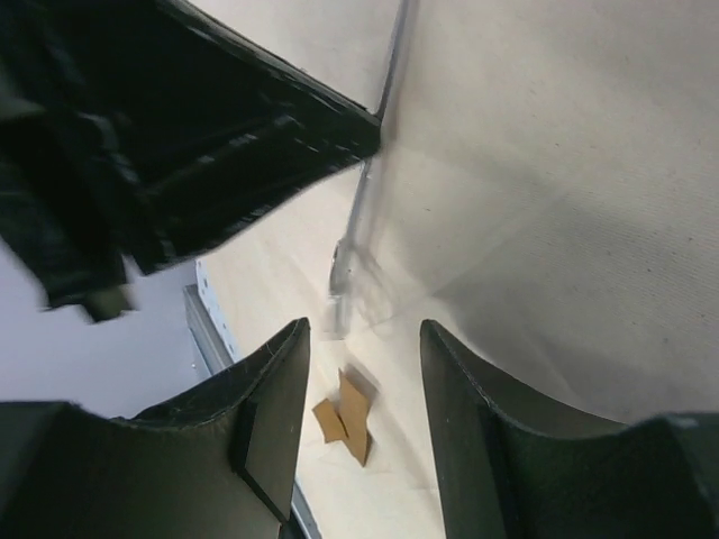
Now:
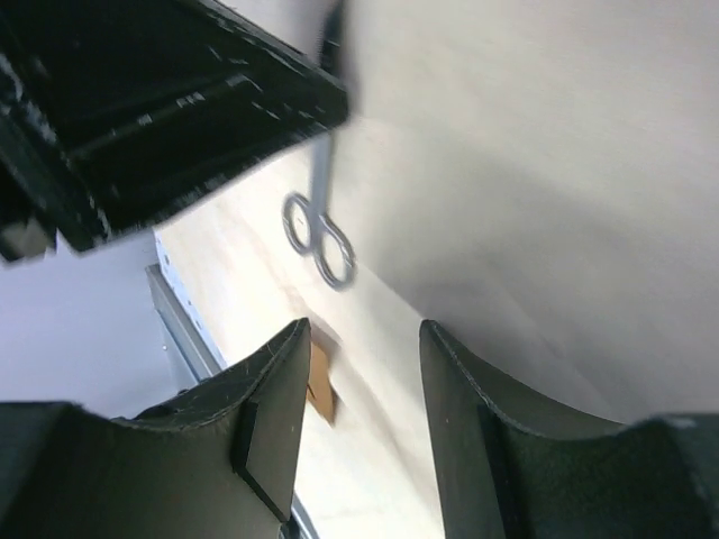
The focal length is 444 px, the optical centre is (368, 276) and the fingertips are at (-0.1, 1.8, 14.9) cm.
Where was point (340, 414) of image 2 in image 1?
[374, 457]
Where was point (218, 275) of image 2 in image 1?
[256, 305]
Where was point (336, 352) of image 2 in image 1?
[375, 397]
